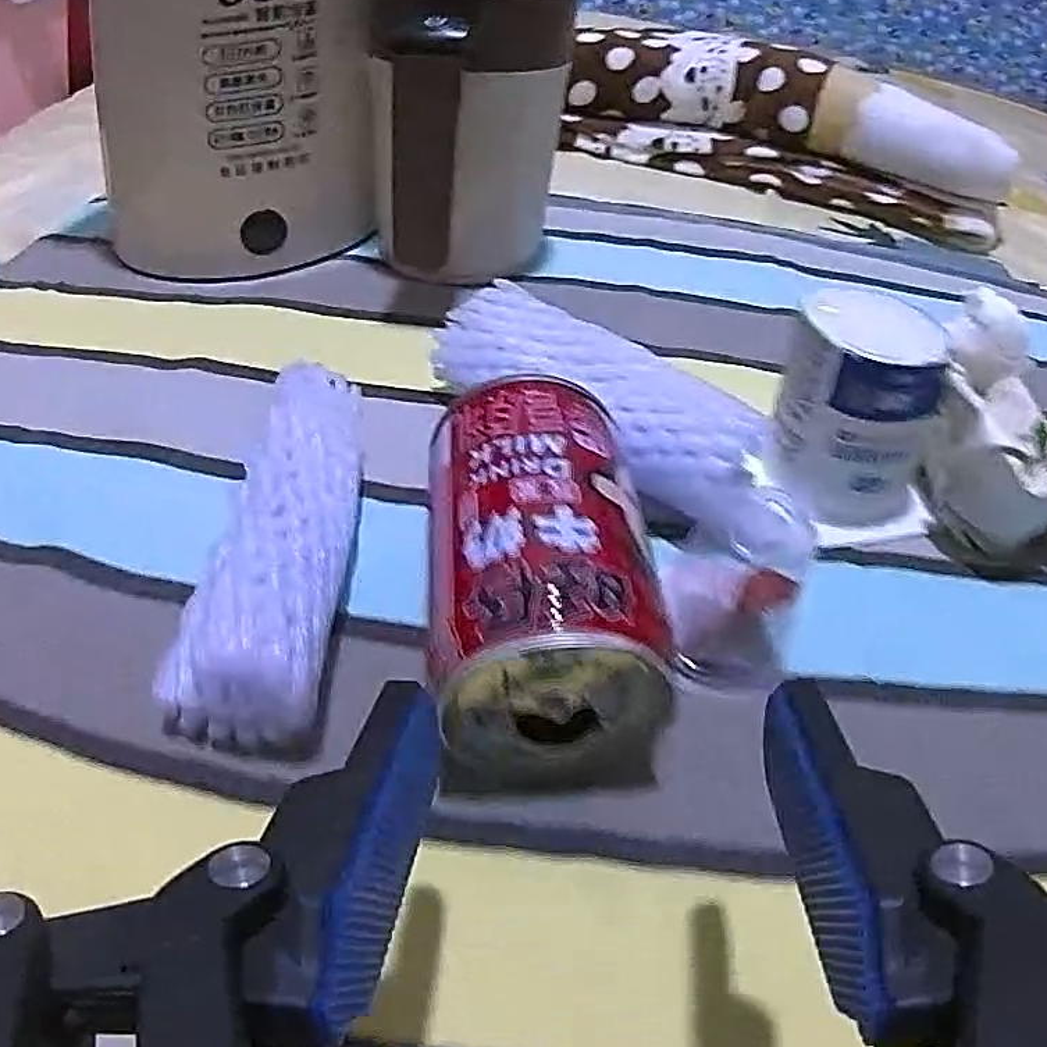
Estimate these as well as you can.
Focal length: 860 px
What's the grasp width for the red milk drink can located at (551, 636)? -> around 4.5 centimeters
i need the depth for the red milk drink can located at (551, 636) -> around 15.1 centimeters
How big is the red milk drink can located at (551, 636) along its longest side? -> around 9.4 centimeters
